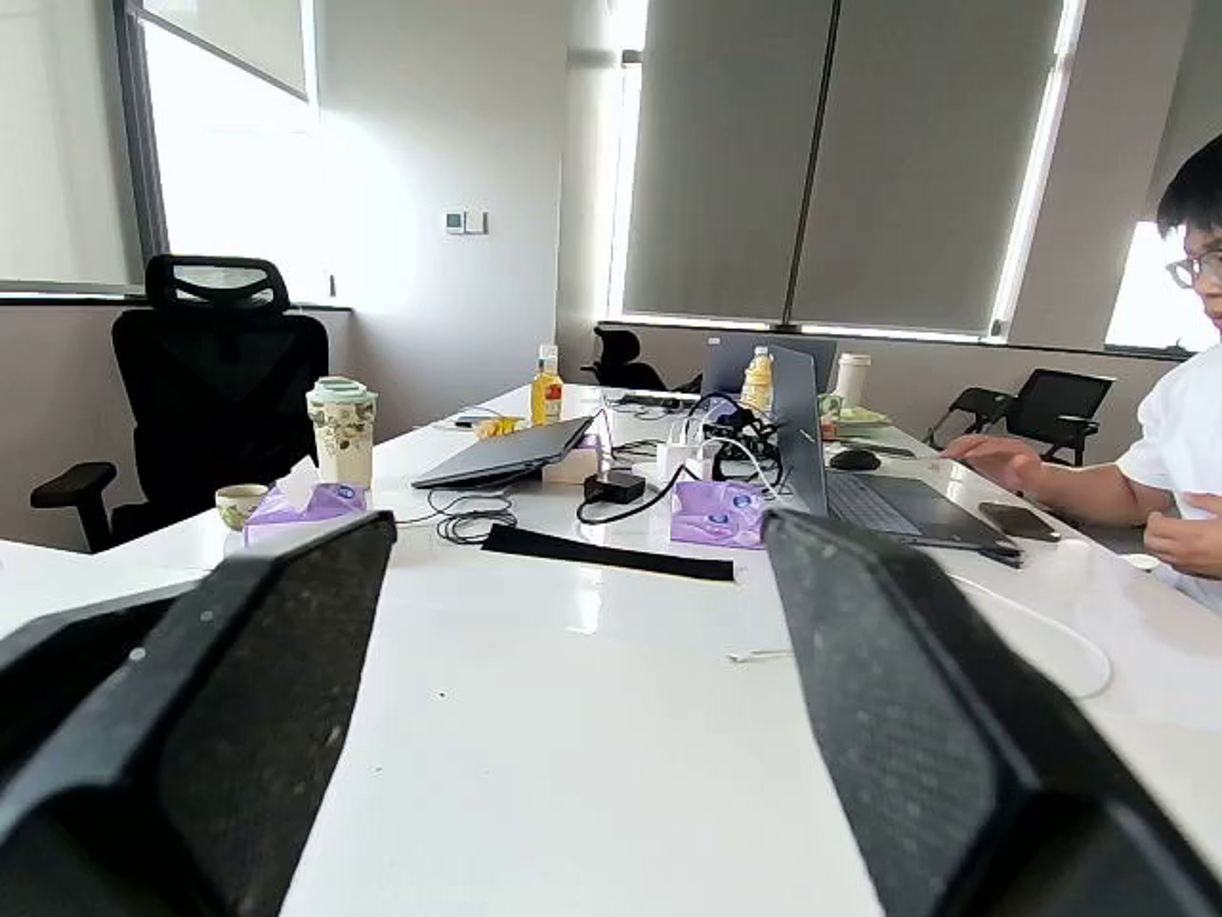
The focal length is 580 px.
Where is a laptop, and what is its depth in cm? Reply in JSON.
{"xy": [499, 459], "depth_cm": 88.6}
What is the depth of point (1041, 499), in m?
0.998
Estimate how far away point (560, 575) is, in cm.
60.9
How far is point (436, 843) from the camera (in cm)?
30.1
